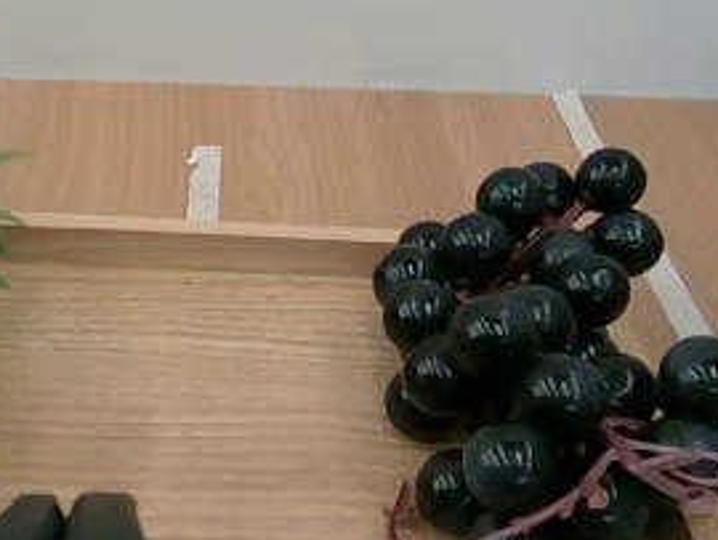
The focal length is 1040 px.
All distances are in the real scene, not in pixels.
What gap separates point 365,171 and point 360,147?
20 mm

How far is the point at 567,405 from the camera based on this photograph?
0.790ft

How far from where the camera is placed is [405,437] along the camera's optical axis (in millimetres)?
295

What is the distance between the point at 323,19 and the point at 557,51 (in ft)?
0.351

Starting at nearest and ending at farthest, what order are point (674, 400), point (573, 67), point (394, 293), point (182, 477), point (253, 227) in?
point (674, 400) < point (182, 477) < point (394, 293) < point (253, 227) < point (573, 67)

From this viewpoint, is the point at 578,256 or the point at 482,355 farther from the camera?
the point at 578,256

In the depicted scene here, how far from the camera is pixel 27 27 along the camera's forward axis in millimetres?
452

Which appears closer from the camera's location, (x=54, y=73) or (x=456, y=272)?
(x=456, y=272)

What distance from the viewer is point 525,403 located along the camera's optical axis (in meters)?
0.245

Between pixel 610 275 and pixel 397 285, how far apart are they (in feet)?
0.185

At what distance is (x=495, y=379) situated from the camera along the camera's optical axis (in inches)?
10.04

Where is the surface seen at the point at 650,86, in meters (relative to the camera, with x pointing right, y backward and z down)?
(0.131, -0.501, -0.084)

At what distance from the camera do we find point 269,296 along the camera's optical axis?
339 millimetres

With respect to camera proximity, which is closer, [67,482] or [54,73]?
[67,482]

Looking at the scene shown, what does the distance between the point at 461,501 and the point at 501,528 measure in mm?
14

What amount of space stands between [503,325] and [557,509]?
45mm

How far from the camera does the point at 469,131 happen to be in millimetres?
461

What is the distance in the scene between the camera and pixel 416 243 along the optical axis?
31.7 centimetres

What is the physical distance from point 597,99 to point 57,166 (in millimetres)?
249

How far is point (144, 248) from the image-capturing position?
0.339 metres

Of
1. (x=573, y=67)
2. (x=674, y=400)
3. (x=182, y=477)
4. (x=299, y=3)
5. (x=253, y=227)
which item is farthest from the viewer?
(x=573, y=67)

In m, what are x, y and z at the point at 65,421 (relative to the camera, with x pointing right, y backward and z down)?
(-0.082, -0.283, 0.043)

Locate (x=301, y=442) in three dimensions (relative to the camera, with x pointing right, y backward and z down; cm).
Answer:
(-1.6, -28.9, 4.8)
